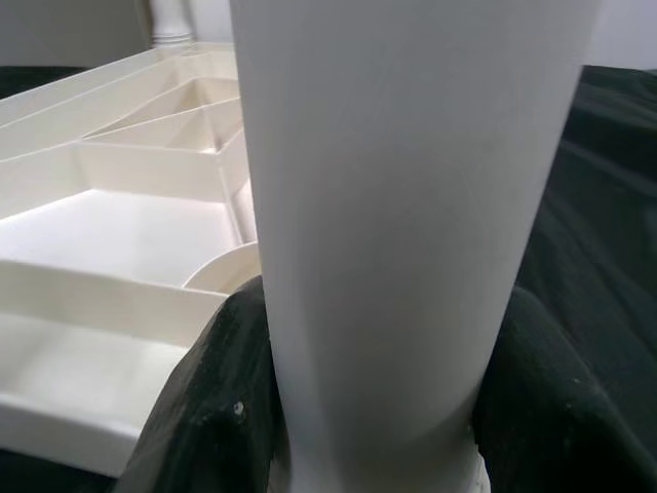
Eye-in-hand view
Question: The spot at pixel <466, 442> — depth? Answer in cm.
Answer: 6.8

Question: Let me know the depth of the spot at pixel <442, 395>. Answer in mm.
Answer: 59

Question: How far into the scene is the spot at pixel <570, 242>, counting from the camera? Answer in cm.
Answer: 22.3

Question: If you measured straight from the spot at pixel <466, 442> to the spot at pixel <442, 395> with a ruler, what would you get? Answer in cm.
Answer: 1.6

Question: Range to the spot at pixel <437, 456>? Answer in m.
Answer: 0.065

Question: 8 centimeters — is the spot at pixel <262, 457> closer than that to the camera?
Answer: yes

